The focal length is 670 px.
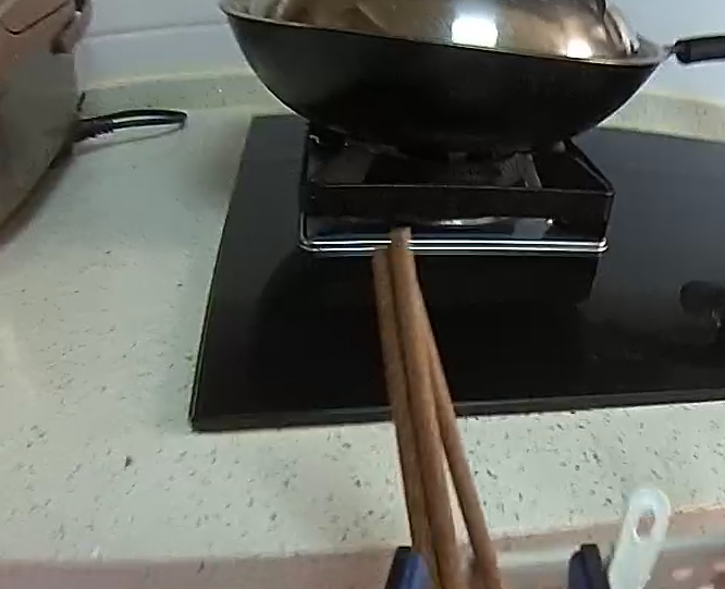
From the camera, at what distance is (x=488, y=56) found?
1.084 feet

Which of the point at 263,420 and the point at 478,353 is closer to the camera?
the point at 263,420

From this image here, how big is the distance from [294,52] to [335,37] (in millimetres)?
37

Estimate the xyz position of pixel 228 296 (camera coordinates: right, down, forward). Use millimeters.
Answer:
(-81, 0, 400)

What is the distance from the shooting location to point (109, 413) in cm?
32.5

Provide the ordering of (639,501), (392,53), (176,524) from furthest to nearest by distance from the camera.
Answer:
(392,53), (176,524), (639,501)

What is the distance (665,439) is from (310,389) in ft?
0.594

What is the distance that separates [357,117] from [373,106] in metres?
0.021

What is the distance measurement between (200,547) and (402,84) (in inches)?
10.11

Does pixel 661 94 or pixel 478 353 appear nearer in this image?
pixel 478 353

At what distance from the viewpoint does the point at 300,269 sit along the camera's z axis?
428mm

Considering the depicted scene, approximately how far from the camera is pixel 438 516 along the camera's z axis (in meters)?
0.180

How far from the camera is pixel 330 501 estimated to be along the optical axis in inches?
10.95

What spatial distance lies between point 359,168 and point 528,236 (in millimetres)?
124

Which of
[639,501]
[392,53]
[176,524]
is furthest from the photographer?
[392,53]

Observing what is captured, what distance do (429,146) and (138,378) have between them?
0.223 metres

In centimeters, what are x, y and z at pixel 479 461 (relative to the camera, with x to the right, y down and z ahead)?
(5.3, 7.6, 29.7)

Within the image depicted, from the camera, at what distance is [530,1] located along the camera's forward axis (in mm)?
367

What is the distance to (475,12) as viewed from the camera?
354 mm

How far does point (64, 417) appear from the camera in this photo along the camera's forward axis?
322mm

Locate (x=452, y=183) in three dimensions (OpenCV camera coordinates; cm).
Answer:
(5.6, -7.3, 43.3)

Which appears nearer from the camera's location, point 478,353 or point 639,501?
point 639,501

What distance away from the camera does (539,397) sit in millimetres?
330
